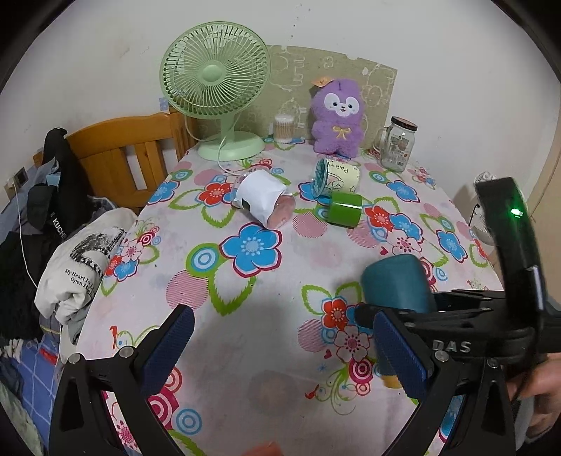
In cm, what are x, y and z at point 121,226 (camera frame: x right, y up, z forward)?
(-44.3, 5.2, 47.2)

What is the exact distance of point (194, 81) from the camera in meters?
0.286

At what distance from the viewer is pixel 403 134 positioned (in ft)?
1.387

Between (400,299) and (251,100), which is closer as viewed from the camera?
(400,299)

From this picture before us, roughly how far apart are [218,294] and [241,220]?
5.15 inches

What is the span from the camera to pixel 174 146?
0.580 m

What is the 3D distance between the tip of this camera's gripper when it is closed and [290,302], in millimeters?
115

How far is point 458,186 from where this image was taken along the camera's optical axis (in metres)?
0.656

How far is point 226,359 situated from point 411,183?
554 millimetres

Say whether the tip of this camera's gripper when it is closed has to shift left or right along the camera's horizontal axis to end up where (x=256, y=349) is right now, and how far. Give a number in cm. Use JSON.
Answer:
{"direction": "left", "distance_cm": 2.7}

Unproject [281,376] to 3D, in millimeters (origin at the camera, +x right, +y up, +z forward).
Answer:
(-1, -128, 184)

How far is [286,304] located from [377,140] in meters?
0.597

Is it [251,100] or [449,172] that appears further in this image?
[449,172]

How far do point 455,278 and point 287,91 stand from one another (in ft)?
1.943

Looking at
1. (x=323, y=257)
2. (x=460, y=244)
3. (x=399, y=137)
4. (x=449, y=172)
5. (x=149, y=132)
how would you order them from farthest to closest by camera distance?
1. (x=449, y=172)
2. (x=149, y=132)
3. (x=399, y=137)
4. (x=460, y=244)
5. (x=323, y=257)

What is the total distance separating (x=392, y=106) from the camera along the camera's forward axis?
48.6 cm

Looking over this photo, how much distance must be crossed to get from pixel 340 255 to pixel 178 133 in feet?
1.842

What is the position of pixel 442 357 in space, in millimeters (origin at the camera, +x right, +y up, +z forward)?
(64, -46, 60)

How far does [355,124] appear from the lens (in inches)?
18.23

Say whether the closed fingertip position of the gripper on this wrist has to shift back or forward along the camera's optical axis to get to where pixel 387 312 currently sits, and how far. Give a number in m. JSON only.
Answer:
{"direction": "back", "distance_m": 0.027}

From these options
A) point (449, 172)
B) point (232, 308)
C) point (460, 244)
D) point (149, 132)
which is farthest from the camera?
point (449, 172)

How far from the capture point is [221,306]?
23.2 centimetres

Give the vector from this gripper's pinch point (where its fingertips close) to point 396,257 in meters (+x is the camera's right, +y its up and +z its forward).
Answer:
(0.097, 0.024, 0.033)

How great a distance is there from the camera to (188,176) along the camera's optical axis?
417 millimetres

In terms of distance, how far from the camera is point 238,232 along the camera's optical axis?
31.1 centimetres

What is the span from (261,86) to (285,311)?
16.05 inches

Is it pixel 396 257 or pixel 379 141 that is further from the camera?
pixel 379 141
